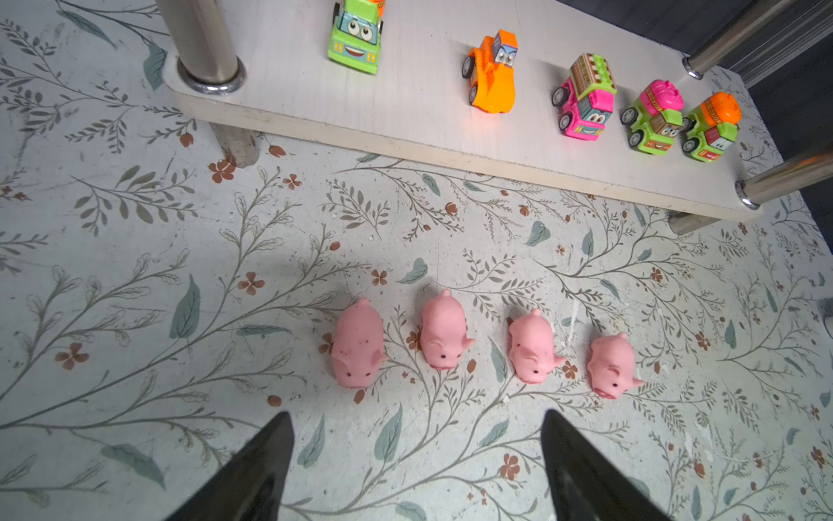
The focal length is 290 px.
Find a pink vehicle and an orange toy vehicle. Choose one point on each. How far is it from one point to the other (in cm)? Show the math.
Pink vehicle: pixel (585, 94), depth ~ 21.2 cm
Orange toy vehicle: pixel (490, 60), depth ~ 19.3 cm
Difference in the image plane ~ 7.5 cm
Depth difference = 21.2 - 19.3 = 1.9 cm
Total distance = sqrt(difference in the image plane**2 + depth difference**2) = sqrt(7.5**2 + 1.9**2) = 7.7 cm
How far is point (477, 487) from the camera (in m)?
0.192
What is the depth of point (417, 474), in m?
0.184
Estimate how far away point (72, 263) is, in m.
0.163
